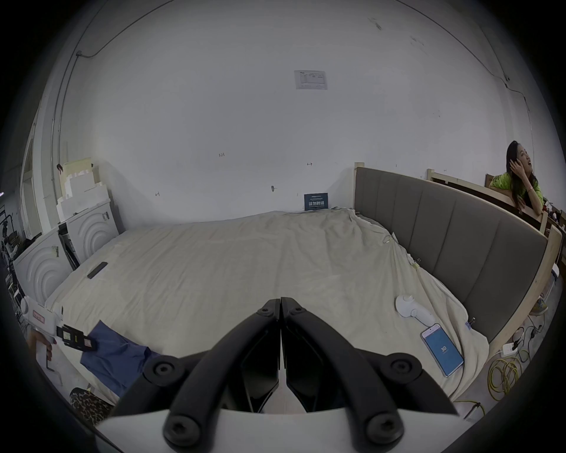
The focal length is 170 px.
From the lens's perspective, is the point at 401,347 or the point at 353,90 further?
the point at 353,90

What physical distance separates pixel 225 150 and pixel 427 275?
1.31 metres

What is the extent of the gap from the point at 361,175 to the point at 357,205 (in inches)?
8.00

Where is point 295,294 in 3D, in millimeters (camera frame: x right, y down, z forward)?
(36, 203, 476)

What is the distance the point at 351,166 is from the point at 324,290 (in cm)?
100.1

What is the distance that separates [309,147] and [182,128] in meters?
0.96

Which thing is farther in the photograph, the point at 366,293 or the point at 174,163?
the point at 174,163

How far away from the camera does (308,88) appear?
908 millimetres

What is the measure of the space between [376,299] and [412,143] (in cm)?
141.3

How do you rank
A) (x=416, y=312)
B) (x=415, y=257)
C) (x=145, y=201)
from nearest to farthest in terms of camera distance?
(x=416, y=312) → (x=415, y=257) → (x=145, y=201)

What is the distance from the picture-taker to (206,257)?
2.275ft

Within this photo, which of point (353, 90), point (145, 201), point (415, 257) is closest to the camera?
point (415, 257)

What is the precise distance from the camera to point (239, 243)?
80.0 cm

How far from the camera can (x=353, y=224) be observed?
84.7cm

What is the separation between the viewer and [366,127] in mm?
1021

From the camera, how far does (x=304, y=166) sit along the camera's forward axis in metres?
1.14

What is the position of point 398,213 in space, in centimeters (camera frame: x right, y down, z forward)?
(50.0, -5.8, 62.0)

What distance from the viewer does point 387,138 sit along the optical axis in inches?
41.14

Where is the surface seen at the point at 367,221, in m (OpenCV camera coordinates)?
(0.457, -0.030, 0.836)

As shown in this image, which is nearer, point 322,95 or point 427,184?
point 427,184

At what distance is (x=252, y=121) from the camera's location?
1.00 metres

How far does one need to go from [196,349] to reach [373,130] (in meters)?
1.56

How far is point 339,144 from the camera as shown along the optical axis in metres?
1.07
